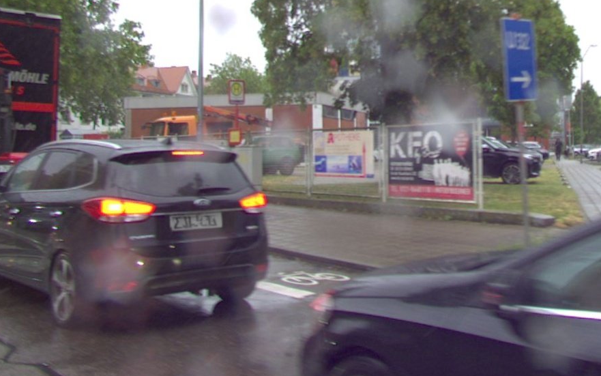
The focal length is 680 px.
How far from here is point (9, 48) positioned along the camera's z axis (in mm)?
13329

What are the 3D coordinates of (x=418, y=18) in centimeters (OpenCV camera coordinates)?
(263, -368, 1485)

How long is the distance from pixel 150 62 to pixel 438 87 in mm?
17164

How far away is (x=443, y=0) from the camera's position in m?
14.8

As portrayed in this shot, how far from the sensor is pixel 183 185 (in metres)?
6.10

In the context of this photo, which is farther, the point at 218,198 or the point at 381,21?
the point at 381,21

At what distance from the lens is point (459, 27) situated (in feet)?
48.6

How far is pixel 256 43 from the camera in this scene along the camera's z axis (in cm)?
1902

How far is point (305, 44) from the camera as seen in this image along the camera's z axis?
56.7ft

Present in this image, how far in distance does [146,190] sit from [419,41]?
10.2 metres

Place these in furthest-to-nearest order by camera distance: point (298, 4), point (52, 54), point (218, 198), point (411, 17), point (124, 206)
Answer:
1. point (298, 4)
2. point (411, 17)
3. point (52, 54)
4. point (218, 198)
5. point (124, 206)

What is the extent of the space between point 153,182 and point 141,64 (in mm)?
25704

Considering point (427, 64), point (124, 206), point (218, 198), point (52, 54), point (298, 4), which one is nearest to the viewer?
point (124, 206)

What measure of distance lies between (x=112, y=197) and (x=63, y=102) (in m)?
8.59

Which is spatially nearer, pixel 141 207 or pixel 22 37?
pixel 141 207

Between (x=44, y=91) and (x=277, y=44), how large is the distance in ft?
16.8

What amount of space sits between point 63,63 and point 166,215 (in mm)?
8986

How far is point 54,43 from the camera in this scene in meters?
13.7

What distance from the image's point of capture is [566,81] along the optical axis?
123 feet

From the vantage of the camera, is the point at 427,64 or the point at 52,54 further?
the point at 427,64

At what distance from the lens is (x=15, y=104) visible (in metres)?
12.5

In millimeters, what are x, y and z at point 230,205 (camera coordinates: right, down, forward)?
(-606, 151, 6347)

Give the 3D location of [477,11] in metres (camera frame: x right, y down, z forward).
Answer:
(4.09, -3.97, 15.14)
